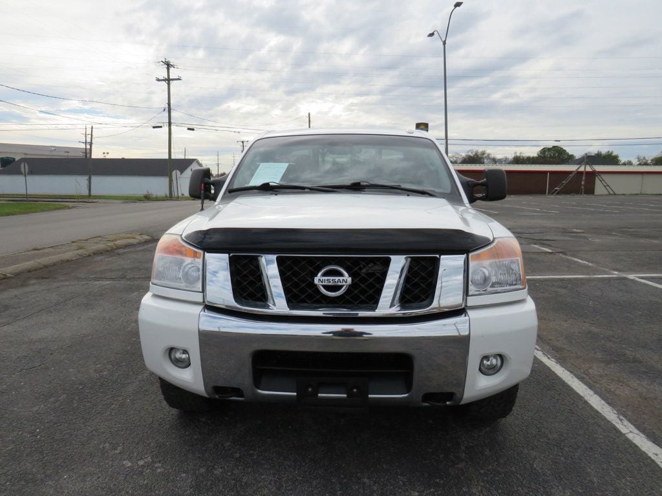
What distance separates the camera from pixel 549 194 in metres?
49.6

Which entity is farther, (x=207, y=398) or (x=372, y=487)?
(x=207, y=398)

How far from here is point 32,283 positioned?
20.7 feet

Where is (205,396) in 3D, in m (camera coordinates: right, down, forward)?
(-0.60, 0.71, 2.20)

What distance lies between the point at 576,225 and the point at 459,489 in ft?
48.9

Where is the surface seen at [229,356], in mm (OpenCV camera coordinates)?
(-454, 483, 2051)

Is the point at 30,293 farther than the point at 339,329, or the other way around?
the point at 30,293

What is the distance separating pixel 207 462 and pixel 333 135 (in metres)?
2.56

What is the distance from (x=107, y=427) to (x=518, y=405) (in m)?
2.44

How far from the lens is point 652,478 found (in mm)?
2139

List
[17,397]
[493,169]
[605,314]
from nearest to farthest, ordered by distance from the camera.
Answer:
[17,397] → [493,169] → [605,314]

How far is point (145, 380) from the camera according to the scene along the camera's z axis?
127 inches

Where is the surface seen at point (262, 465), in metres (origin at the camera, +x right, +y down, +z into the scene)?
(-0.34, 1.06, 2.24)

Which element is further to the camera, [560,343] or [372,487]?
[560,343]

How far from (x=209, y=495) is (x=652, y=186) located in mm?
66978

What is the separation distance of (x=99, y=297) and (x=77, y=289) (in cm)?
68

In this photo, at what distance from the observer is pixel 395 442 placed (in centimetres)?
245

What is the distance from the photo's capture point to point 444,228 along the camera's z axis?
84.6 inches

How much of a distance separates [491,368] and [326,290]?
843 millimetres

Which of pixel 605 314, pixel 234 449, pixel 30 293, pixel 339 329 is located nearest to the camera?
pixel 339 329

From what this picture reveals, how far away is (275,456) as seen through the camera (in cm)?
231

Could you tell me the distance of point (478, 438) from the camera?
2488 millimetres

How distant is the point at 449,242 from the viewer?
2.09 metres
